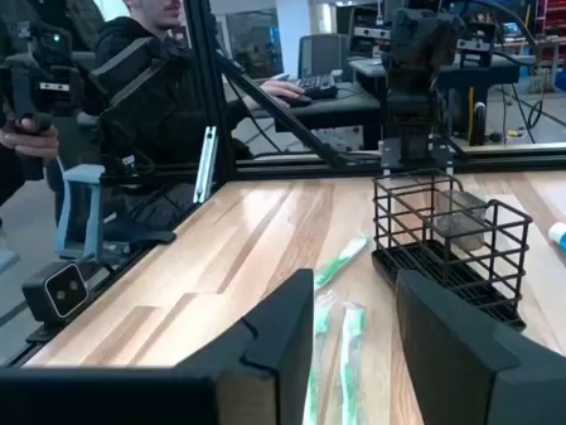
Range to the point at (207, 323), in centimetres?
39.8 centimetres.
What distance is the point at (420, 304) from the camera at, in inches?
3.3 inches.
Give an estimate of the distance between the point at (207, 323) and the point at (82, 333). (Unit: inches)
4.8 inches.
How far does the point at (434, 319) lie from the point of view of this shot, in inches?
3.0 inches.
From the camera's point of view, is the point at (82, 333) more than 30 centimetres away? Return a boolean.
True
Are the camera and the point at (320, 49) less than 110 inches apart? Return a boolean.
False
